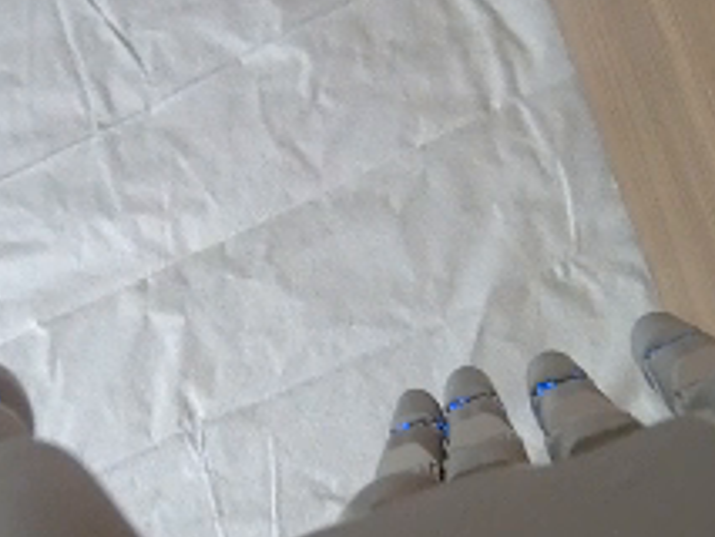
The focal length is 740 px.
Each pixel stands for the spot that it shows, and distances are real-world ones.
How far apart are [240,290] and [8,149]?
23.1 centimetres

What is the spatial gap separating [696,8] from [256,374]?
0.348 m

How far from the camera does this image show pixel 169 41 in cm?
58.6

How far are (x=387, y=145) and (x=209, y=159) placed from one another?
0.137 meters

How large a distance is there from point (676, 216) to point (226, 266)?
0.994 feet

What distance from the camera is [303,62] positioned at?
0.571 metres

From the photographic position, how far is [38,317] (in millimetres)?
570

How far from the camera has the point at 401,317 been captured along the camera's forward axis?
53.7 cm

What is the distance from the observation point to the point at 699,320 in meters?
0.451

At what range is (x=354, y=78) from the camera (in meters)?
0.565

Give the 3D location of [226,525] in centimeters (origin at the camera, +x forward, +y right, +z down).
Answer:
(52.8, -9.7, 17.1)

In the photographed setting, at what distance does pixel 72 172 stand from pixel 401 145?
26.3 centimetres

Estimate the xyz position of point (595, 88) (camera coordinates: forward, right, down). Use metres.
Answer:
(0.510, 0.153, -0.108)

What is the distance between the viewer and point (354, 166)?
0.556m

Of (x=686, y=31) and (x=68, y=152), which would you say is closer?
(x=686, y=31)

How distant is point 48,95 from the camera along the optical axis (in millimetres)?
595

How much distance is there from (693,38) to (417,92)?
238mm

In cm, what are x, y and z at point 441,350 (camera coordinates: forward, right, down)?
(53.0, 5.6, 5.4)

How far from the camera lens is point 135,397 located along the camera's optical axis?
0.550 meters

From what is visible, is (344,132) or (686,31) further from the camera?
(344,132)
